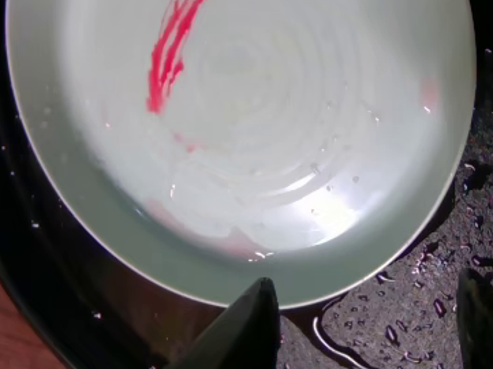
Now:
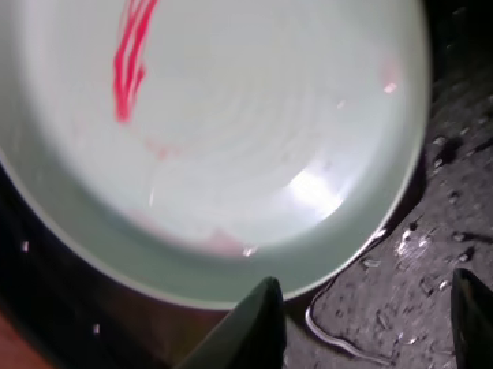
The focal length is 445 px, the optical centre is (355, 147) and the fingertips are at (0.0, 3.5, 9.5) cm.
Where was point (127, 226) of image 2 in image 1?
[144, 216]
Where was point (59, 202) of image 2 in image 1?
[79, 186]
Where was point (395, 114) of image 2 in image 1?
[430, 134]
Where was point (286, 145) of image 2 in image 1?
[316, 154]
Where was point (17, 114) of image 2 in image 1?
[49, 93]
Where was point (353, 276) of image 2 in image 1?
[366, 289]
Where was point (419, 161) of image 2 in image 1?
[451, 184]
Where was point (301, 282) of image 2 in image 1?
[317, 292]
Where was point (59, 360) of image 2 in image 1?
[57, 344]
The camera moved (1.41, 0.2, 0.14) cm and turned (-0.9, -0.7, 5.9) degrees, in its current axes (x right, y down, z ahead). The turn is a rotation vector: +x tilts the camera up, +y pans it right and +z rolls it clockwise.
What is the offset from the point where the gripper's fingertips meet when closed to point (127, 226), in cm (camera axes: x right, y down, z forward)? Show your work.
In image 1: (144, 216)
Lens distortion: small
Without the rotation = (144, 216) rotated by (0.9, 0.7, -5.9) degrees = (159, 229)
Shift in x = 159 − 127 = 32 px
Pixels from centre = 159 − 355 = -196 px
Depth = (focal length × move right − pixels from centre × move ahead) ÷ shift = (445 × 1.41 − (-196) × 0.14) ÷ 32 = (627.45 − (-27.44)) ÷ 32 = 654.89 ÷ 32 = 20.5 cm
Right of the camera = (x − centre x) × depth ÷ focal length = (127 − 355) × 20.5 ÷ 445 = -10.5 cm
Down from the camera = (y − centre y) × depth ÷ focal length = (226 − 147) × 20.5 ÷ 445 = 3.6 cm
Offset = (right, down, depth) − fingertips = (-10.5, 3.6, 20.5) − (0.0, 3.5, 9.5) = (-10.5, 0.1, 11.0) cm
Between the fingers? no
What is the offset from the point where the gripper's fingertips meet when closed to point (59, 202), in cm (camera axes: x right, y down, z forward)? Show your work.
In image 1: (79, 186)
Lens distortion: small
Without the rotation = (79, 186) rotated by (0.9, 0.7, -5.9) degrees = (92, 206)
Shift in x = 92 − 59 = 33 px
Pixels from centre = 92 − 355 = -263 px
Depth = (focal length × move right − pixels from centre × move ahead) ÷ shift = (445 × 1.41 − (-263) × 0.14) ÷ 33 = (627.45 − (-36.82)) ÷ 33 = 664.27 ÷ 33 = 20.1 cm
Right of the camera ≈ -13.5 cm
Down from the camera ≈ 2.6 cm
Offset = (right, down, depth) − fingertips = (-13.5, 2.6, 20.1) − (0.0, 3.5, 9.5) = (-13.5, -0.9, 10.6) cm
Between the fingers? no
